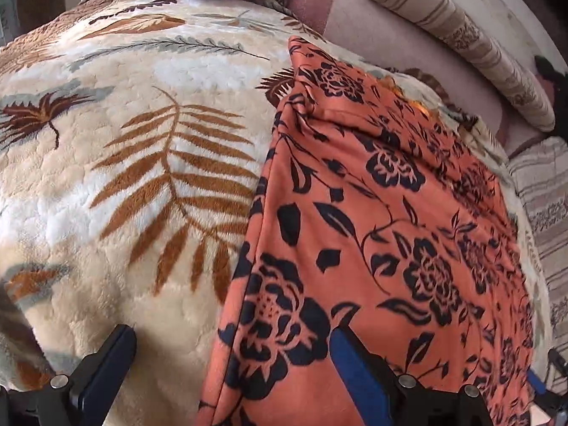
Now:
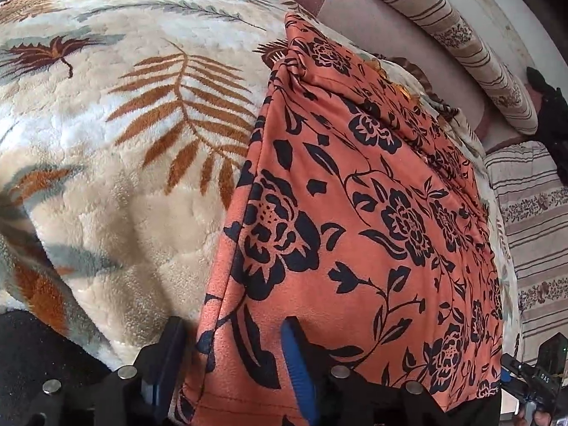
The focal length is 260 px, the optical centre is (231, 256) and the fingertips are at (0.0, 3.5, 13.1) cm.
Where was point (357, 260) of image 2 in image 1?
[373, 338]
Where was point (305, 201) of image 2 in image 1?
[313, 283]
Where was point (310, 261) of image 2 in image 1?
[317, 351]
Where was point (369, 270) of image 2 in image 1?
[386, 346]
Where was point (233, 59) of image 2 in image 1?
[233, 103]
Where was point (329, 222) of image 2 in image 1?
[341, 302]
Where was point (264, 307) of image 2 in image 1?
[263, 405]
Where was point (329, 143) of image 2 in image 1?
[343, 197]
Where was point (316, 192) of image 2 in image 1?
[327, 267]
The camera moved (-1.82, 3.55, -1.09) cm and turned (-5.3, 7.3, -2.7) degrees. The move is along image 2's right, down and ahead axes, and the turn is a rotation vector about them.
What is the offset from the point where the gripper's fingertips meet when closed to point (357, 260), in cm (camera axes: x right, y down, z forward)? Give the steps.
In image 1: (373, 338)
Lens distortion: too large to triangulate
Depth by eye ~ 15.0 cm
Right of the camera ~ 7.9 cm
Down from the camera ~ 0.3 cm
Offset = (right, down, depth) - fingertips = (7.9, 0.3, 15.0) - (0.0, 3.5, 13.1) = (7.9, -3.2, 1.9) cm
Between the fingers? no
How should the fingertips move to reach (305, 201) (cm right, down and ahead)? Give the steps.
In image 1: (313, 283)
Lens distortion: small
With the camera's turn undone = (313, 283) rotated by (5.3, -7.3, 2.7) degrees = (277, 261)
Shift in y = 261 - 201 = 60 px
Pixels from centre = 261 - 256 = 5 px
Depth = (focal length * move down - pixels from centre * move ahead) / shift = (260 * 3.55 - 5 * (-1.09)) / 60 = (923 - (-5.45)) / 60 = 928.45 / 60 = 15.5 cm
Right of the camera ~ 4.7 cm
Down from the camera ~ -3.4 cm
Offset = (right, down, depth) - fingertips = (4.7, -3.4, 15.5) - (0.0, 3.5, 13.1) = (4.7, -6.9, 2.4) cm
Between the fingers? no
